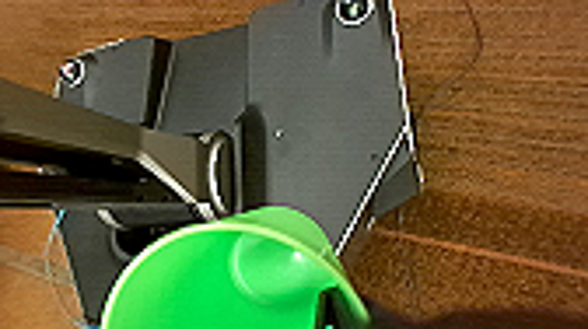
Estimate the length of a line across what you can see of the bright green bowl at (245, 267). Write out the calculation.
Actual size ≈ 8.9 cm
Endpoints: (127, 267), (341, 267)
Size in pixels = 341 − 127 = 214 px
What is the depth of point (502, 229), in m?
0.621
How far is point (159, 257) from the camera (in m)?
0.135
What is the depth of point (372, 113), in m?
0.423
